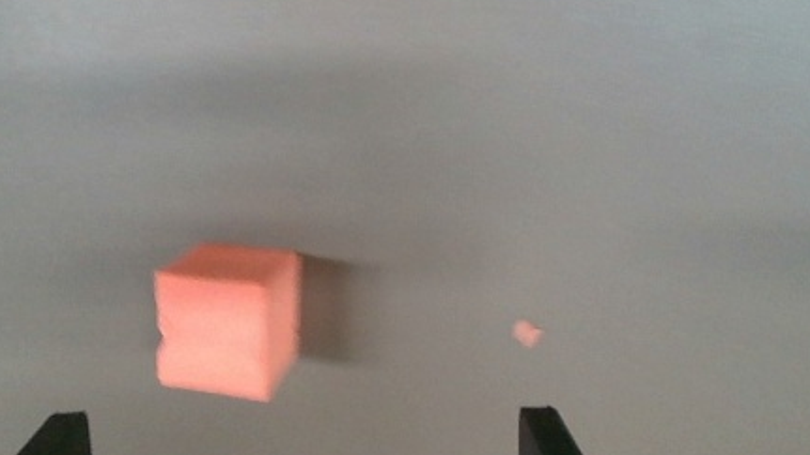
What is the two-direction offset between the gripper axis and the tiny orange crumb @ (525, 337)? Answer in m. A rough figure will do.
right: 0.11 / down: 0.07

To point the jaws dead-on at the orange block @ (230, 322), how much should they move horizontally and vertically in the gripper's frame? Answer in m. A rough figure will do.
left: 0.05 / down: 0.05

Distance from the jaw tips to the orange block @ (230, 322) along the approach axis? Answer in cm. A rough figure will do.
20

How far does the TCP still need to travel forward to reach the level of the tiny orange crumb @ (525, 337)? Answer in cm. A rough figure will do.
23

